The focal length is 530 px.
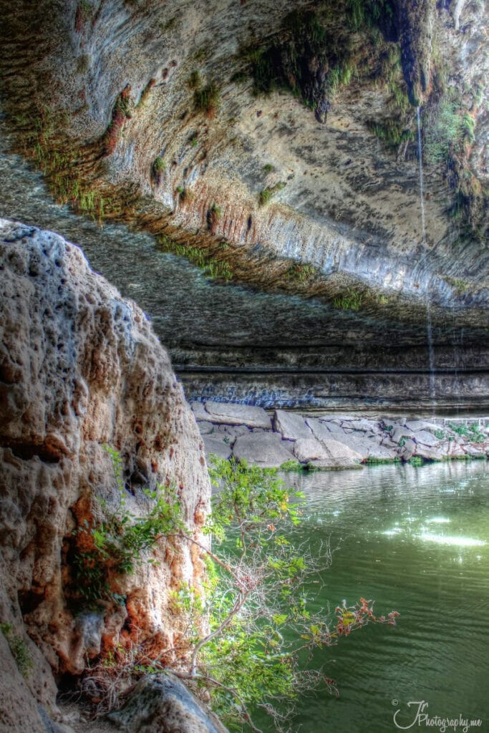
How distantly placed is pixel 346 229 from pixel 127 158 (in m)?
5.48

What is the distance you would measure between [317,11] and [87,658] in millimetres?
7177

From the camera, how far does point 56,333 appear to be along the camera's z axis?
2.92m

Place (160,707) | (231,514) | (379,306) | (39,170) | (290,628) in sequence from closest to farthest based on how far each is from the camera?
(160,707)
(231,514)
(290,628)
(39,170)
(379,306)

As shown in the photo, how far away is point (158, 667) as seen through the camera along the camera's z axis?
9.98ft

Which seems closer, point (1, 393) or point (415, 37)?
point (1, 393)

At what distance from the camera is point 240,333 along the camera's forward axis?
1562cm

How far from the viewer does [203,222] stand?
9.00m

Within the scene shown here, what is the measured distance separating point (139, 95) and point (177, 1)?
3.93 feet

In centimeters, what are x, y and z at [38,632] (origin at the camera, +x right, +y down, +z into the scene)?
(-102, 132, 264)

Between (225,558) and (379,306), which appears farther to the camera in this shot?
(379,306)

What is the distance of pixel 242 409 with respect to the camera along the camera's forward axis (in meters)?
20.7

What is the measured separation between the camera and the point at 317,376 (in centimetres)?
1917

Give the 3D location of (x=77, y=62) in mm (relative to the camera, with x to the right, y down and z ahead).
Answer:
(-1714, -3123, 5484)

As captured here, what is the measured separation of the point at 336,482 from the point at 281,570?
524 inches

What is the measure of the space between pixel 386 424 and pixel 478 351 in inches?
234

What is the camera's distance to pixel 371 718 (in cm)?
394

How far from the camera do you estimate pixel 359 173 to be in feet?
32.3

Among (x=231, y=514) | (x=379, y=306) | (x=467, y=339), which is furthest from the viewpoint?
(x=467, y=339)

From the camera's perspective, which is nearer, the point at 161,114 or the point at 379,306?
the point at 161,114

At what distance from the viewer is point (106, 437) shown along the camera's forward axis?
3262mm

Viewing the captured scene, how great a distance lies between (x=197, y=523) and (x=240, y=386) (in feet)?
51.3

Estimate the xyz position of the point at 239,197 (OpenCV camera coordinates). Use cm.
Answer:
(-9, -294, 926)
